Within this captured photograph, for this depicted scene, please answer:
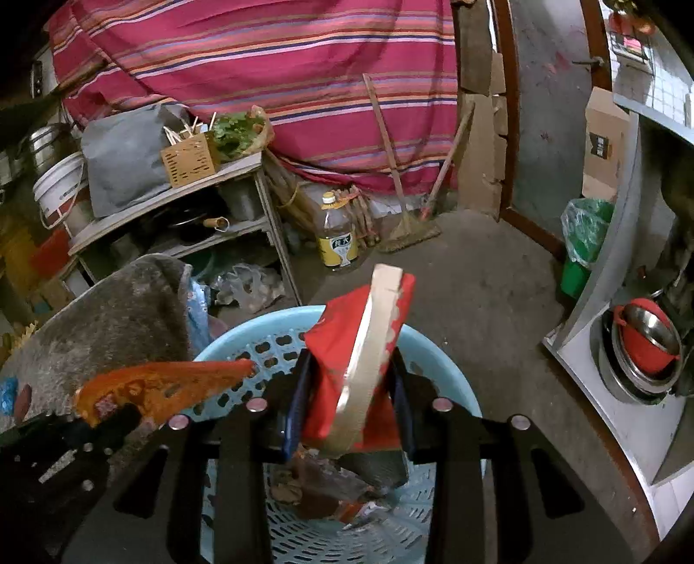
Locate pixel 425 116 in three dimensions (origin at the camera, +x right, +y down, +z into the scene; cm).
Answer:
(37.5, -81.6, 107.4)

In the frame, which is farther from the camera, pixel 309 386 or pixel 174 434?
pixel 309 386

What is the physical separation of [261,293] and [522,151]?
138.5 centimetres

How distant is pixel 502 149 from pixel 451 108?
0.340 meters

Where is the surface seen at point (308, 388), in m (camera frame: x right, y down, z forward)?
(-0.016, 0.040, 0.098)

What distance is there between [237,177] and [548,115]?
1.283 metres

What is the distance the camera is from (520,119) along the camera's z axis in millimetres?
904

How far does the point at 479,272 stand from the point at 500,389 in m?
0.537

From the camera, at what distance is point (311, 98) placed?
0.902m

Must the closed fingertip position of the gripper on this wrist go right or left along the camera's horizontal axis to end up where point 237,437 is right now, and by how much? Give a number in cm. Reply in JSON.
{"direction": "left", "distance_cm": 3.2}

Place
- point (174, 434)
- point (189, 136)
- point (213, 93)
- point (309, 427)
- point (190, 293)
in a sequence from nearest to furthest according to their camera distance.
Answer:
point (174, 434) → point (309, 427) → point (190, 293) → point (189, 136) → point (213, 93)

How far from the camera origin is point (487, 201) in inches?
52.52

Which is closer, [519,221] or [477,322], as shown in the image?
[477,322]

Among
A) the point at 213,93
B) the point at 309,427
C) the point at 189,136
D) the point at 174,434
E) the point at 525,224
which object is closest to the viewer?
the point at 174,434

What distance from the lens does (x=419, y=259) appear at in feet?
3.729

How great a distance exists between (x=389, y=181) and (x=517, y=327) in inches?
34.24

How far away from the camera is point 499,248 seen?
113.4 centimetres

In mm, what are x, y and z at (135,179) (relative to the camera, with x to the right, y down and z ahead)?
(-681, -338, 605)

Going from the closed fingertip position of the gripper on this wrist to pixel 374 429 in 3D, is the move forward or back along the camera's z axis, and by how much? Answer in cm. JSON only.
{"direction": "back", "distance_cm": 3.4}

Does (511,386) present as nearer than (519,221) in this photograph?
Yes

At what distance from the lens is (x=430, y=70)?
36.30 inches

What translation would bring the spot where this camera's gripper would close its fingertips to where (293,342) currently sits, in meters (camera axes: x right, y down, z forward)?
(-0.058, 0.022, 0.138)

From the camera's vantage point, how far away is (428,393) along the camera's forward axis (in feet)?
0.283

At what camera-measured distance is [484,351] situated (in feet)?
2.481

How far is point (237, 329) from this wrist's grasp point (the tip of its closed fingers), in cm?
15.5

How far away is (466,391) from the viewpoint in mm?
169

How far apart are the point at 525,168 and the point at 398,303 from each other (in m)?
1.407
